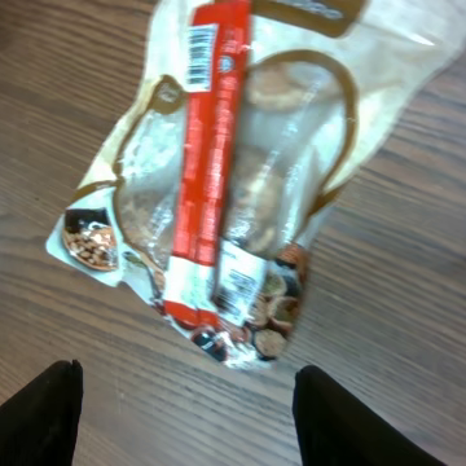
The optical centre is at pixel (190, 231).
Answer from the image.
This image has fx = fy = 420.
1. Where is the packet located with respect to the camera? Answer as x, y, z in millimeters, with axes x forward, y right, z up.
(182, 61, 75)
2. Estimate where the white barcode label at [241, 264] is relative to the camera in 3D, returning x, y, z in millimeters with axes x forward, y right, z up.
(207, 25, -17)
